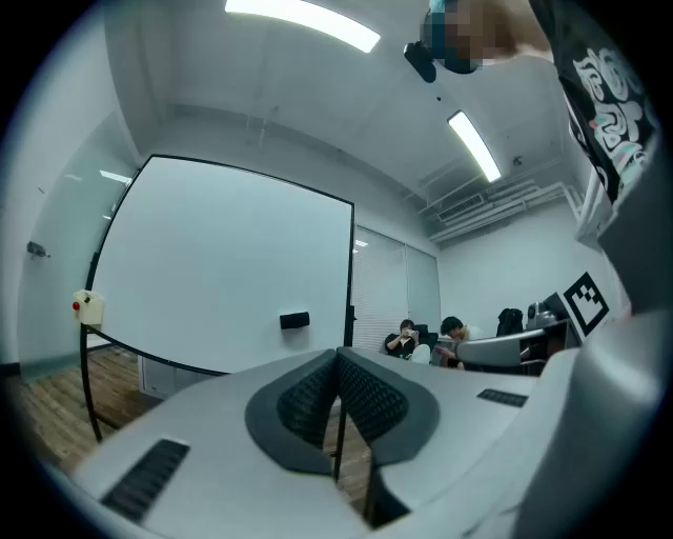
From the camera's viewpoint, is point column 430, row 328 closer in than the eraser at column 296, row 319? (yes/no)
No

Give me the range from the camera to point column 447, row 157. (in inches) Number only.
79.3

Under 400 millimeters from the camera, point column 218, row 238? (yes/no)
No

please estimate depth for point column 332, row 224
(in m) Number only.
0.770

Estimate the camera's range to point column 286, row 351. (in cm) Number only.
54.1

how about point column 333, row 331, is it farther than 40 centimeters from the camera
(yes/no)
Yes

